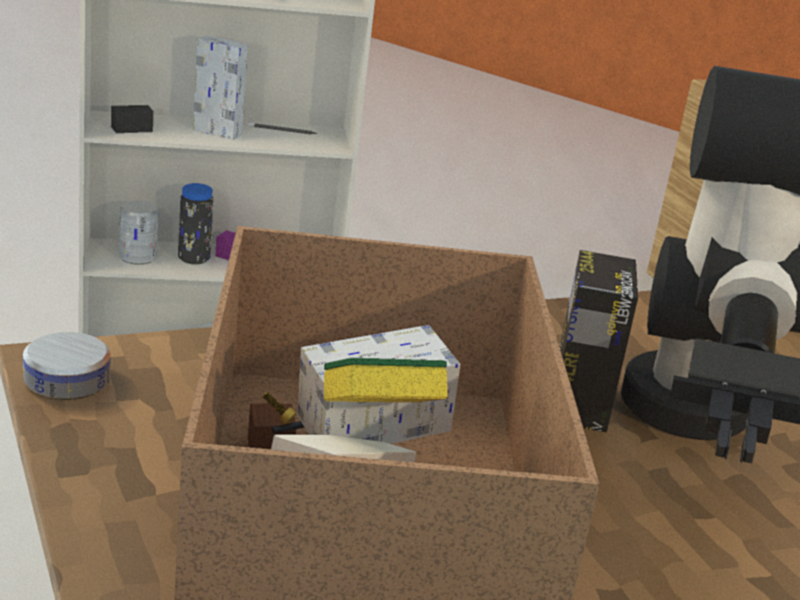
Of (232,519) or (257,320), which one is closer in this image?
(232,519)

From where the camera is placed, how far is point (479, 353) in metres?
1.269

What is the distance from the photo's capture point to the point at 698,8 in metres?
4.444

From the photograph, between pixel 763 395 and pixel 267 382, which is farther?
pixel 267 382

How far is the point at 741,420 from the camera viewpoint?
50.34 inches

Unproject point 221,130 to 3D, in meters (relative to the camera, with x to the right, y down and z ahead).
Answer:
(-0.339, -0.322, 2.287)

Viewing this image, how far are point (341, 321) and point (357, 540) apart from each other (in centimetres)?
39.5

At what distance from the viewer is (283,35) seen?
233.2 cm

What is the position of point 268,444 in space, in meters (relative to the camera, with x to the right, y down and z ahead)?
(-0.123, 0.135, 1.126)

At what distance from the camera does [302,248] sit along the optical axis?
1.211 meters

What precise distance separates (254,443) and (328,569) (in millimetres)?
249

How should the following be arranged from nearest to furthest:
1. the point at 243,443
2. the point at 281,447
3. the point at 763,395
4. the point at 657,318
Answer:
the point at 281,447
the point at 763,395
the point at 243,443
the point at 657,318

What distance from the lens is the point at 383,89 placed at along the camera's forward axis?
15.273 ft

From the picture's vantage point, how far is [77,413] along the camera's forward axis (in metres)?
1.175

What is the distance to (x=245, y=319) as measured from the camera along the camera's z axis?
1.245 m

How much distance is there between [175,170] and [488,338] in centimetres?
131.8

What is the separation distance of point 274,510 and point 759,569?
47.4 cm
